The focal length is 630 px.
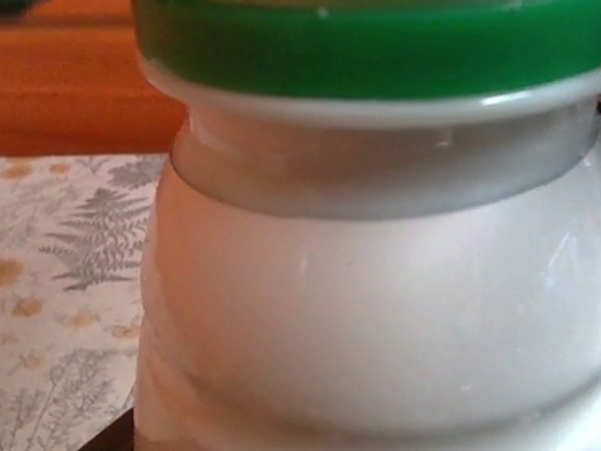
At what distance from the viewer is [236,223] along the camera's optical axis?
0.060 meters

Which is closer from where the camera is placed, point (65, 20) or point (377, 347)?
point (377, 347)

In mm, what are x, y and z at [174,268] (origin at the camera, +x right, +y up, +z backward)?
(-12, -4, -65)

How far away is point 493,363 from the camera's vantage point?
54 millimetres

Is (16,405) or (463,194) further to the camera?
(16,405)

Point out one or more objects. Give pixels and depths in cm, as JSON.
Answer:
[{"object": "white bottle", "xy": [393, 350], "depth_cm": 5.4}]

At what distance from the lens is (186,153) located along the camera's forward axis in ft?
0.208

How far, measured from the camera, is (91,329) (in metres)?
0.430

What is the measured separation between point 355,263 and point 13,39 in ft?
2.271

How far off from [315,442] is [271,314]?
0.012m

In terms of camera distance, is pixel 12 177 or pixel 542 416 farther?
pixel 12 177

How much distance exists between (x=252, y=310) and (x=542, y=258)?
0.088ft

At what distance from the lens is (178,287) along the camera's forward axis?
6.4cm

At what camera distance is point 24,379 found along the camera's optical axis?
394 mm

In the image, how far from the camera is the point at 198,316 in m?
0.062

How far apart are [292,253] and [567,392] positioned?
2.8 cm

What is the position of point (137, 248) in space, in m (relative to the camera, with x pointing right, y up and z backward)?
(-0.125, -0.017, -0.510)

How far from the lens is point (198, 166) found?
0.204 feet
